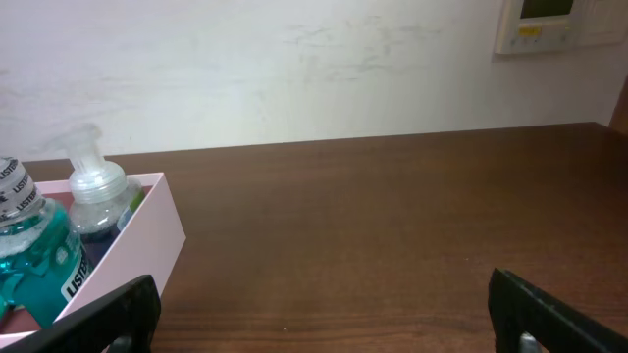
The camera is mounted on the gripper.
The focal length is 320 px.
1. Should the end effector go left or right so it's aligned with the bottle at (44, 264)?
left
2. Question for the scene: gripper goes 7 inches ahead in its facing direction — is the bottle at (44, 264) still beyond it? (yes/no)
no
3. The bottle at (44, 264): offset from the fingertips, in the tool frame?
6.9 inches to the left, 2.7 inches down, 3.6 inches forward
